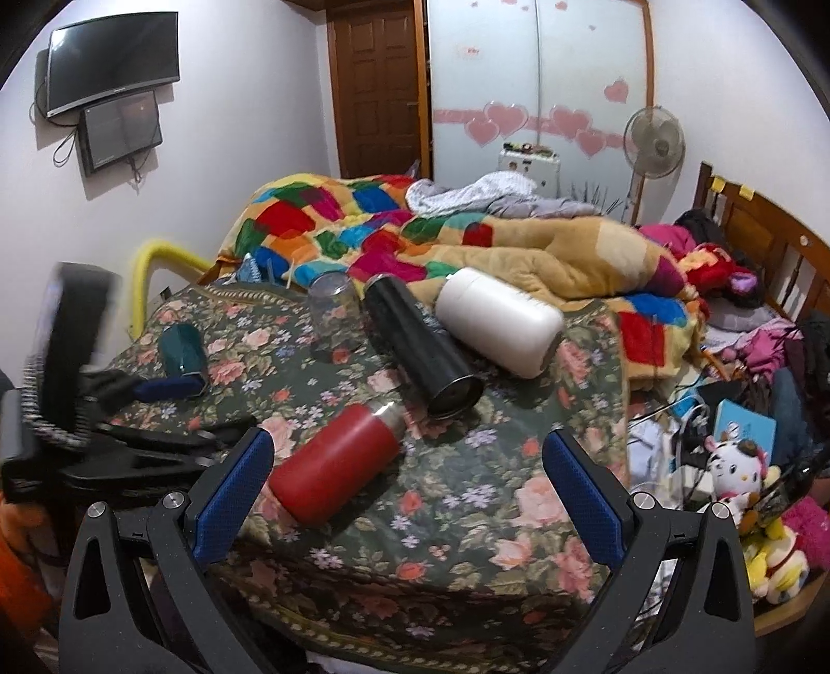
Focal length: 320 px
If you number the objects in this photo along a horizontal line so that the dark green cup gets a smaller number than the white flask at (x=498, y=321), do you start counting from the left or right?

left

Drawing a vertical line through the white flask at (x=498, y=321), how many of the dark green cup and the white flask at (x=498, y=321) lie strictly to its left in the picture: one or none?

one

